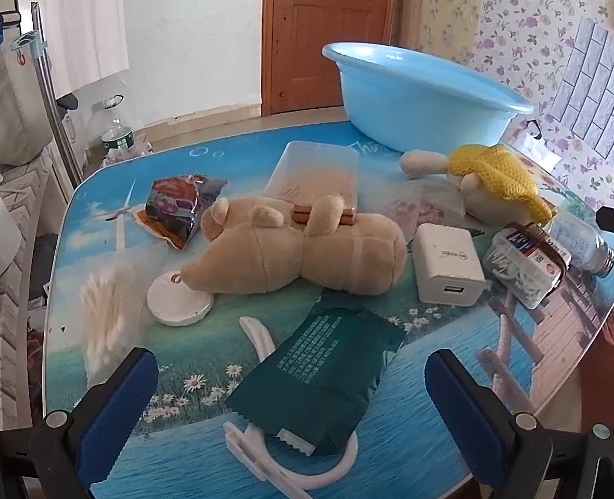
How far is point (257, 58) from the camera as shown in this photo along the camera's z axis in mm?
1440

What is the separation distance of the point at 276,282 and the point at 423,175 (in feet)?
0.549

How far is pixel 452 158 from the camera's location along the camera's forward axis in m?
0.217

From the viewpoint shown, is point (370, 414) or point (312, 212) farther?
point (312, 212)

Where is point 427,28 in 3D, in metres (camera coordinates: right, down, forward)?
(0.755, -1.349, 1.507)

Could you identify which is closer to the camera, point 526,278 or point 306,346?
point 306,346

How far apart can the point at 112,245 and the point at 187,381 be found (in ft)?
0.401

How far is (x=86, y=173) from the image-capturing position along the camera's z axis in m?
1.189

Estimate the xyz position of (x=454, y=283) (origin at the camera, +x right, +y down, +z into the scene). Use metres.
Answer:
(0.082, 0.019, 0.164)

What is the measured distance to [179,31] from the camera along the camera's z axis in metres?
1.142

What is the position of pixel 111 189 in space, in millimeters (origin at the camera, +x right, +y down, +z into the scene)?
(-179, -56, 250)

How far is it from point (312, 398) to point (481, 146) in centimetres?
21.6

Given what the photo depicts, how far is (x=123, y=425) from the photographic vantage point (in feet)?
0.229

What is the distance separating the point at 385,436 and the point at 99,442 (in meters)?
0.114

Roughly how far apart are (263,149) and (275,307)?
0.191 meters

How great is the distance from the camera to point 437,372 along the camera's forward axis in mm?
95

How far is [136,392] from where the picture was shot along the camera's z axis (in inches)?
3.19

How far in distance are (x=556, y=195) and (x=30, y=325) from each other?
1066mm

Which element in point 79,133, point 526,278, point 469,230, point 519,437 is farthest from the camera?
point 79,133

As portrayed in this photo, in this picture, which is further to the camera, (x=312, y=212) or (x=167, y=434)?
(x=312, y=212)

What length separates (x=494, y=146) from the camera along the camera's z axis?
0.202 meters

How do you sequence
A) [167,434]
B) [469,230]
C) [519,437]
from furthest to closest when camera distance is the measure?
[469,230]
[167,434]
[519,437]

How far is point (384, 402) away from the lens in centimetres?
13.4
